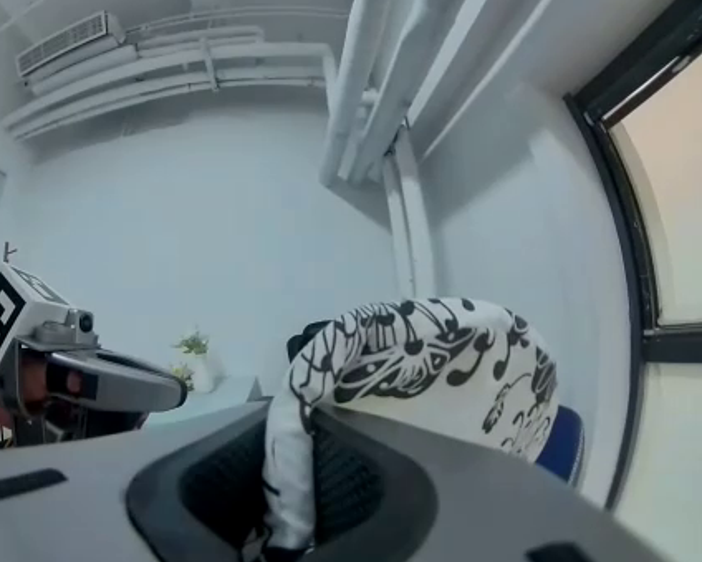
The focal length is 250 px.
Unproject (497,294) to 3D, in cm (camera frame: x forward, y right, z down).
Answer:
(97.5, 58.4, 5.1)

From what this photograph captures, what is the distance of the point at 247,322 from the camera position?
1.367 meters

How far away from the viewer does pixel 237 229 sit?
1416 millimetres

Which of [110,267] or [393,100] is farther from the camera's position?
[110,267]

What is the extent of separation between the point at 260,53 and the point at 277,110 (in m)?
0.439

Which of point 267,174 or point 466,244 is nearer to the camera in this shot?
point 466,244

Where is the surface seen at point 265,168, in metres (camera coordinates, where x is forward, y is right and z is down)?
(1.512, -0.540, -0.760)

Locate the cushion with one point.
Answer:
(431,353)

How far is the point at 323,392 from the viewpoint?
0.093 m

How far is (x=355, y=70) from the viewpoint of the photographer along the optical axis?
0.802m

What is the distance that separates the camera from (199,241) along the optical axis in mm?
1341

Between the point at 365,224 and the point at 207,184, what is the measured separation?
107.6 cm

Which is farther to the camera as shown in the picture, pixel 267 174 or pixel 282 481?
pixel 267 174

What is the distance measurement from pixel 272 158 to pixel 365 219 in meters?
0.752

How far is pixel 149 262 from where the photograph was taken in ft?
4.047

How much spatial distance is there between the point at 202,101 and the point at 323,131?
973 millimetres

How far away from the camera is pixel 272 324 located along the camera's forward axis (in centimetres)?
140.8

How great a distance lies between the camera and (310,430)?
8.5 cm
